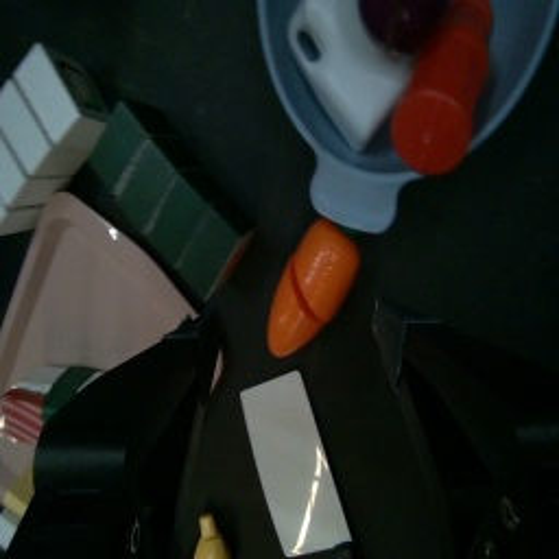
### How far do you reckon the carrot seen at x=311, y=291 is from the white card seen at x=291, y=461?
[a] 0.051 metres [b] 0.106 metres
b

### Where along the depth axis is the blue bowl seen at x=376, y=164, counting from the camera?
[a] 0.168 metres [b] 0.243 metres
a

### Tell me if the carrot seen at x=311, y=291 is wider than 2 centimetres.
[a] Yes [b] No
a

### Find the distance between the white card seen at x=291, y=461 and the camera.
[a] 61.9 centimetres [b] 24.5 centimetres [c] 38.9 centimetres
b

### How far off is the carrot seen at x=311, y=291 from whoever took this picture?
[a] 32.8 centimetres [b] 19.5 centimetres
b

